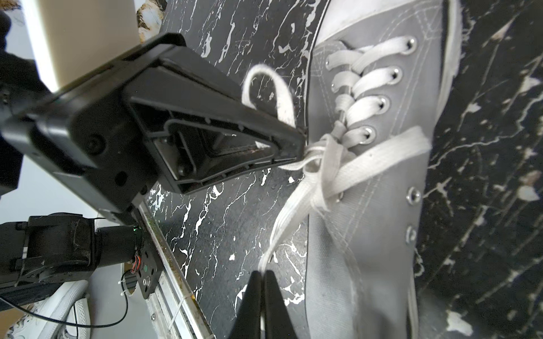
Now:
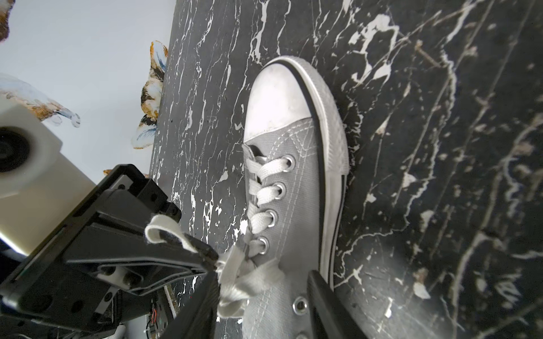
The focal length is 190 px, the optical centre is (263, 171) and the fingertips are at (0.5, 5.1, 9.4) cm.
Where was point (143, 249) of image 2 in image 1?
[229, 110]
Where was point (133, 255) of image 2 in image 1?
[217, 114]
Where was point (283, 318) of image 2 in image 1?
[398, 206]
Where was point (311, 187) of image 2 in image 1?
[432, 74]
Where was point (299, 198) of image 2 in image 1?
[419, 84]
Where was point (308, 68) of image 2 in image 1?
out of view
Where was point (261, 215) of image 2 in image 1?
[368, 100]
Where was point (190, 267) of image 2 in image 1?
[282, 145]
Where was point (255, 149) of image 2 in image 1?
[345, 43]
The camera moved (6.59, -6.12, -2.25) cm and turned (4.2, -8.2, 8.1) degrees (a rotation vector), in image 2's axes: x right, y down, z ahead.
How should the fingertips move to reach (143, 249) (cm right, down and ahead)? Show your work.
Same point in image 1: (229, 110)
Lens distortion: small
Corrected for the turn = (229, 110) rotated by (-4.2, 8.2, -8.1) degrees = (250, 129)
Parallax in y = 129 - 249 = -120 px
Pixels from centre = 129 - 171 = -42 px
Depth = (focal length · move down - pixels from centre · move ahead) / parallax = (190 · (-6.12) - (-42) · (-2.25)) / (-120) = (-1162.8 - 94.5) / (-120) = -1257.3 / (-120) = 10.5 cm
Right of the camera ≈ -6.7 cm
Down from the camera ≈ 3.9 cm
Offset = (right, down, depth) - fingertips = (-6.7, 3.9, 10.5) - (0.5, 5.1, 9.4) = (-7.2, -1.2, 1.1) cm
Between the fingers? no
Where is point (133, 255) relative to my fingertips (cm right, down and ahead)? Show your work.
Same point in image 1: (217, 114)
Lens distortion: small
Corrected for the turn = (217, 114) rotated by (-4.2, 8.2, -8.1) degrees = (239, 135)
Parallax in y = 135 - 255 = -120 px
Pixels from centre = 135 - 171 = -36 px
Depth = (focal length · move down - pixels from centre · move ahead) / parallax = (190 · (-6.12) - (-36) · (-2.25)) / (-120) = (-1162.8 - 81) / (-120) = -1243.8 / (-120) = 10.4 cm
Right of the camera ≈ -7.2 cm
Down from the camera ≈ 4.3 cm
Offset = (right, down, depth) - fingertips = (-7.2, 4.3, 10.4) - (0.5, 5.1, 9.4) = (-7.7, -0.8, 1.0) cm
Between the fingers? no
